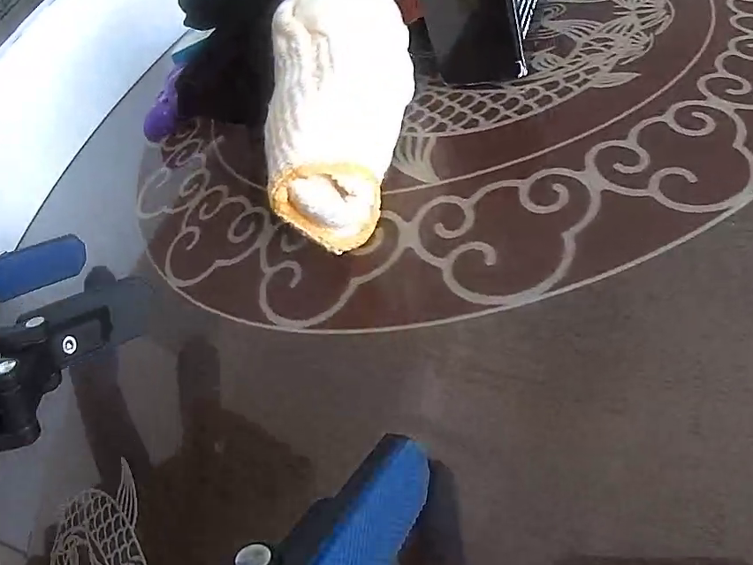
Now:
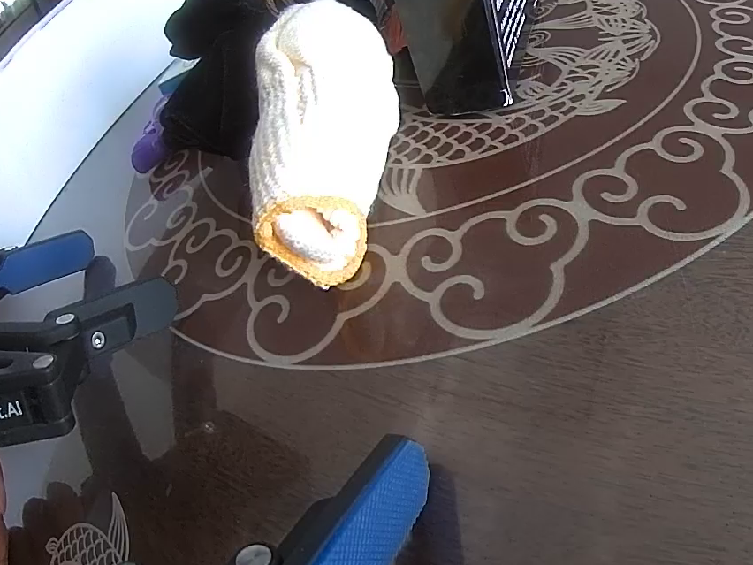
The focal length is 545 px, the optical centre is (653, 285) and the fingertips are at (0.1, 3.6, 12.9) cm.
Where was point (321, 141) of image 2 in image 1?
[337, 108]
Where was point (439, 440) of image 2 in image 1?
[448, 408]
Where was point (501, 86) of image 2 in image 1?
[516, 57]
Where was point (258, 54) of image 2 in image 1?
[274, 23]
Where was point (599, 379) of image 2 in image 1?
[607, 346]
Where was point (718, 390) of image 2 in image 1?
[719, 355]
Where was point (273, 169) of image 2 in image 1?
[289, 135]
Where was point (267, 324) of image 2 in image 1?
[279, 288]
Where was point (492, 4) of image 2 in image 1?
out of view
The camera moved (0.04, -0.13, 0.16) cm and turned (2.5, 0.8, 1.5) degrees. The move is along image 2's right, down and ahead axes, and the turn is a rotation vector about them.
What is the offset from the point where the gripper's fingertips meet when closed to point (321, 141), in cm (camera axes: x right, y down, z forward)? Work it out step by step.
Same point in image 1: (337, 108)
Lens distortion: too large to triangulate
Estimated depth: about 12.2 cm
Right of the camera: about -8.9 cm
Down from the camera: about -3.9 cm
From the fingertips = (right, down, depth) - fingertips = (-8.9, -3.9, 12.2) - (0.1, 3.6, 12.9) = (-9.0, -7.5, -0.7) cm
If I closed now, would that point be between the fingertips? no
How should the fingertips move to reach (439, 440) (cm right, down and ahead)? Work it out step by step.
Same point in image 1: (448, 408)
Lens distortion: too large to triangulate
Estimated depth: about 11.6 cm
Right of the camera: about -5.0 cm
Down from the camera: about 3.6 cm
From the fingertips = (right, down, depth) - fingertips = (-5.0, 3.6, 11.6) - (0.1, 3.6, 12.9) = (-5.1, 0.0, -1.3) cm
If I closed now, would that point be between the fingertips? no
